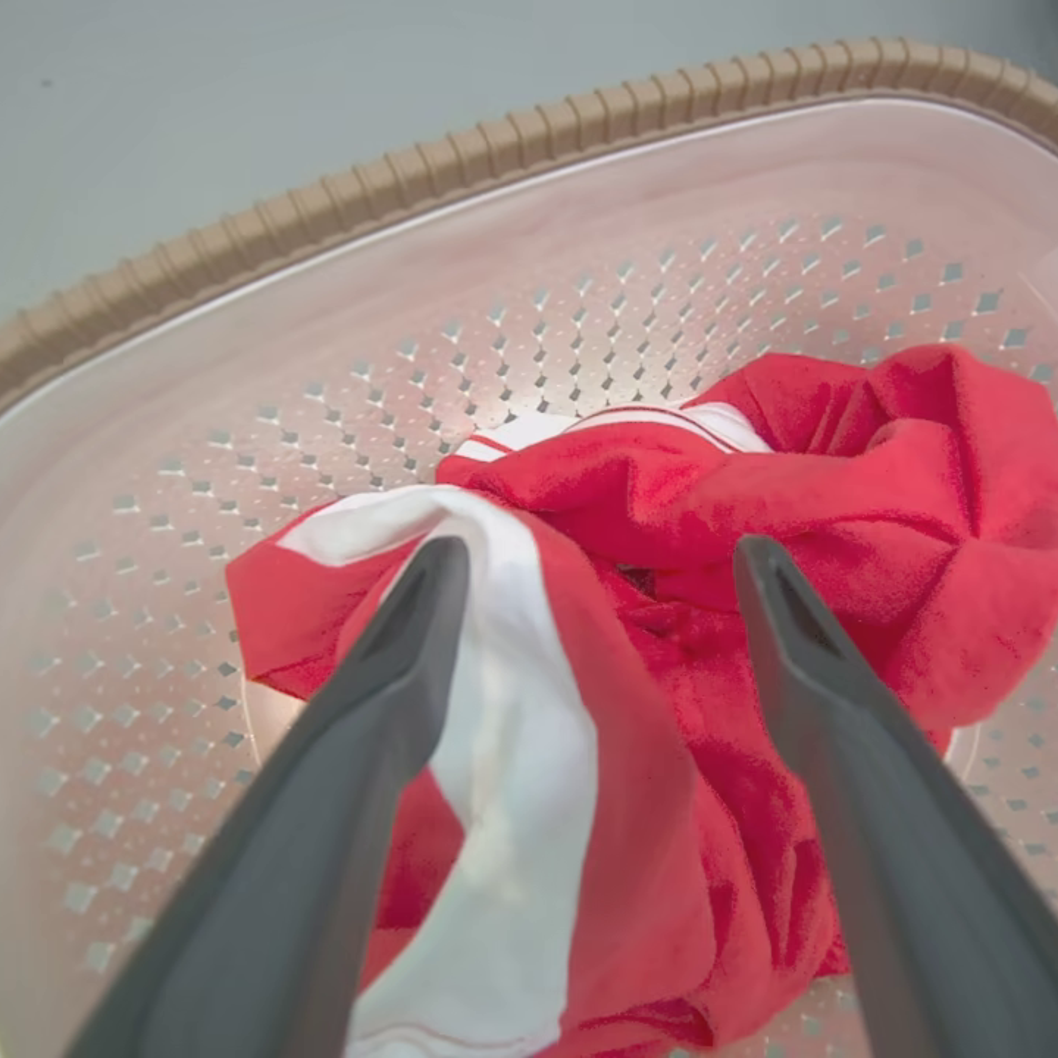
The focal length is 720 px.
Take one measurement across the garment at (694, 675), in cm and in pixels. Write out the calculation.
True size ≈ 15.3 cm
Edge pixels: (623, 409), (784, 1005)
Apparent size = sqrt((784 - 623)^2 + (1005 - 409)^2) = 617 px
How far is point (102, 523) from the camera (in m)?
0.15
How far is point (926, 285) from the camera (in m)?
0.20
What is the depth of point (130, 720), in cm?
17.3
